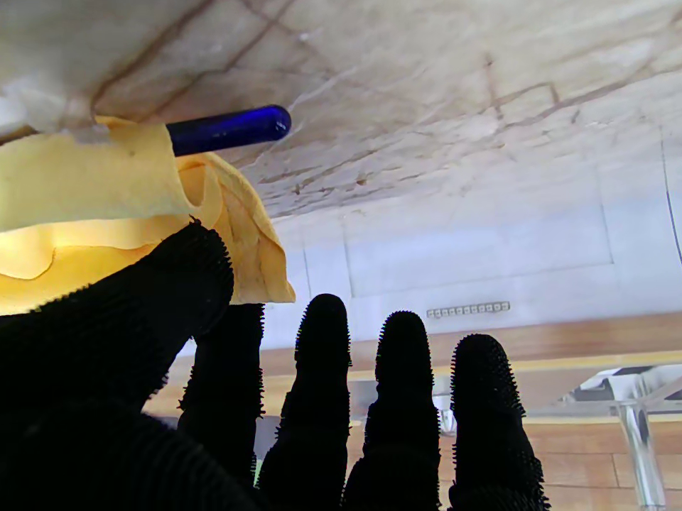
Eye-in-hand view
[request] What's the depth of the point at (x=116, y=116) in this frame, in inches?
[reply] Roughly 2.8 in
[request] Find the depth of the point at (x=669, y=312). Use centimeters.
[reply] Roughly 36.0 cm
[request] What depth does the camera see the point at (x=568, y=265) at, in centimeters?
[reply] Roughly 38.3 cm
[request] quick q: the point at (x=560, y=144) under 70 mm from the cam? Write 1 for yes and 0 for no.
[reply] 0
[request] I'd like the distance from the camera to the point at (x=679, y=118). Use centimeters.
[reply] Roughly 12.8 cm
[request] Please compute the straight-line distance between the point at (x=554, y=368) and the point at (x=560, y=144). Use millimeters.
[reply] Roughly 296 mm
